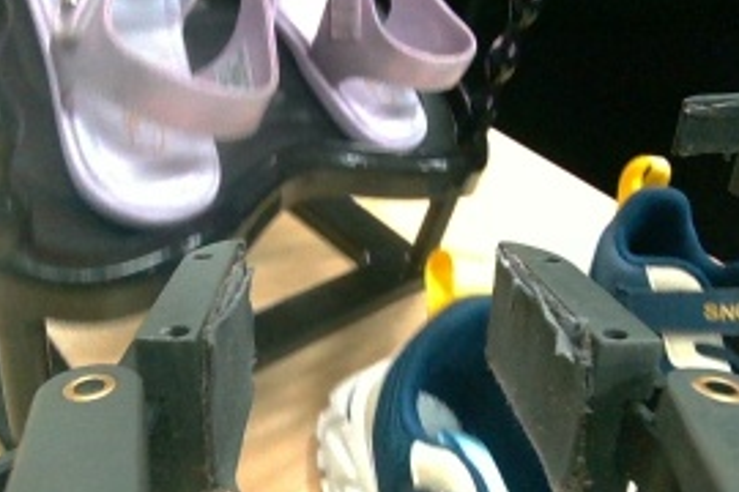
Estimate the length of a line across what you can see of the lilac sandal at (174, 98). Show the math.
Physical size ≈ 7.2 cm
Edge pixels: (53, 98), (269, 98)
Apparent size = 269 - 53 = 216 px
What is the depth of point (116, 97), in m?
0.175
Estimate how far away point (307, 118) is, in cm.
27.4
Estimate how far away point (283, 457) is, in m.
0.270
